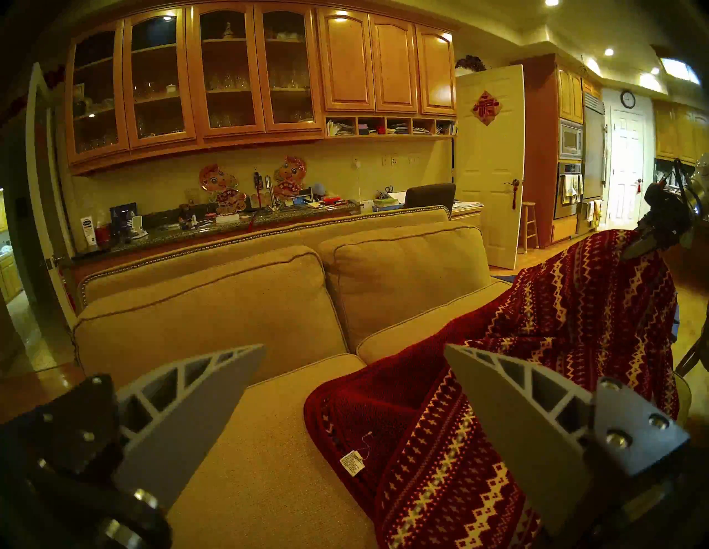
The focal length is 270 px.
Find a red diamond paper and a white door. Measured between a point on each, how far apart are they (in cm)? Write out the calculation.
Red diamond paper: at (486, 108), depth ~ 239.4 cm
White door: at (495, 160), depth ~ 250.6 cm
Gap across the image ~ 51.5 cm
Depth gap = 250.6 - 239.4 = 11.2 cm
Straight-line distance = sqrt(gap across the image**2 + depth gap**2) = sqrt(51.5**2 + 11.2**2) = 52.7 cm
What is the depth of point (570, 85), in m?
2.632
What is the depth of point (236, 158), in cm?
192.6
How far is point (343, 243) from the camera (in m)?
0.793
